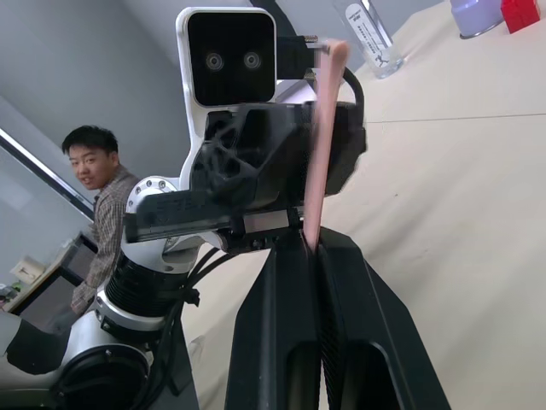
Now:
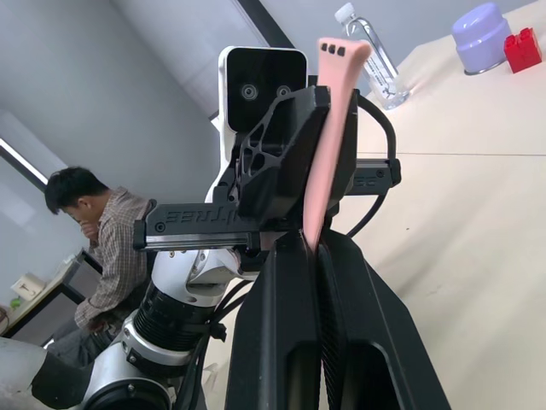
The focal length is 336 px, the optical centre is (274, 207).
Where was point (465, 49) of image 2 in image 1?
[460, 10]
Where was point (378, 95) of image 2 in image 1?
[371, 64]
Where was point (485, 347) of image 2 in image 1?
[468, 307]
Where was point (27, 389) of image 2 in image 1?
[3, 356]
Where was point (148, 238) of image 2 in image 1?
moved
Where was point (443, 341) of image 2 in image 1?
[426, 303]
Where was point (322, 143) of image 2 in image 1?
moved
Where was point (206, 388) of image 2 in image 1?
[192, 358]
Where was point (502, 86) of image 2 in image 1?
[498, 48]
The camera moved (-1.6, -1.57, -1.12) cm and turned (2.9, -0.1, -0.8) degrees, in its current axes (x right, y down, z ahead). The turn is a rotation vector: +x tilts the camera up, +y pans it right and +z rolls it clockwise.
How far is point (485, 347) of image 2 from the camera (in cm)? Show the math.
Match in image 1: (468, 307)
Lens distortion: small
Corrected for the turn = (468, 307) rotated by (-2.9, 0.1, 0.8) degrees = (470, 329)
Disparity in y = 329 - 347 = -18 px
Pixels from centre = 329 - 207 = 122 px
Depth = (focal length × move down - pixels from centre × move ahead) / disparity = (336 × (-1.57) - 122 × (-1.12)) / (-18) = (-527.52 - (-136.64)) / (-18) = -390.88 / (-18) = 21.7 cm
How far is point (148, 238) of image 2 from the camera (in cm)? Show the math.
Match in image 1: it moved, so can't triangulate
Estimated depth ≈ 12.9 cm
